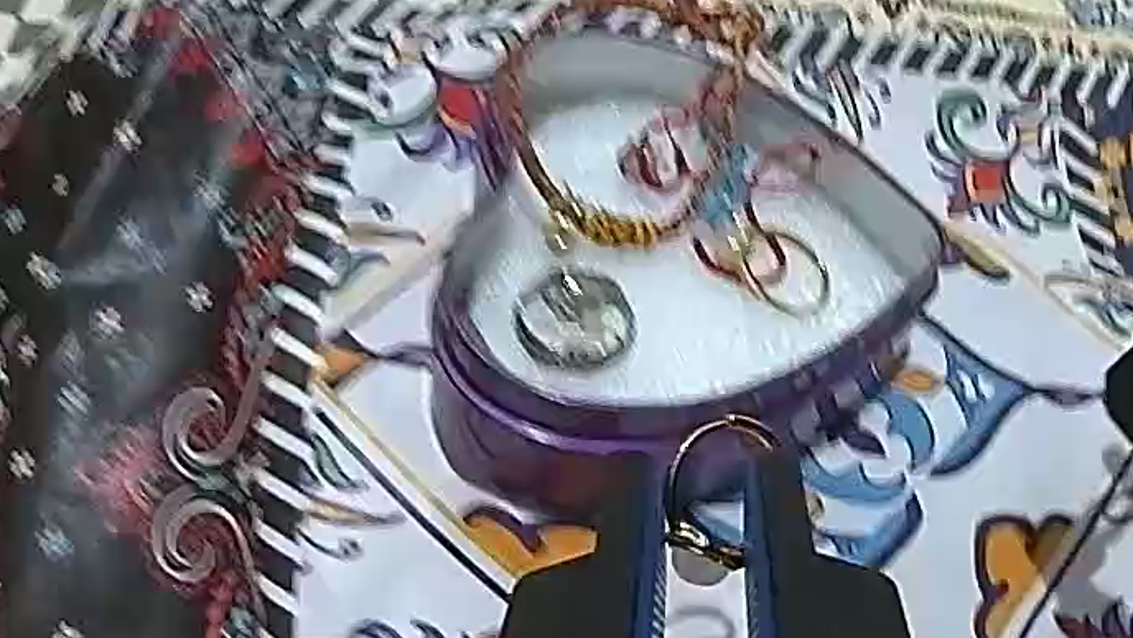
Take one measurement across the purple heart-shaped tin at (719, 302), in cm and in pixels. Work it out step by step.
Physical size ≈ 8.4 cm
Opposite edges: (464, 223), (896, 357)
Apparent size = √((896 - 464)² + (357 - 223)²) = 452 px
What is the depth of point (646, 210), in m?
0.202
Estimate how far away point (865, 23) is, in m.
0.278
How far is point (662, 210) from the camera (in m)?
0.203
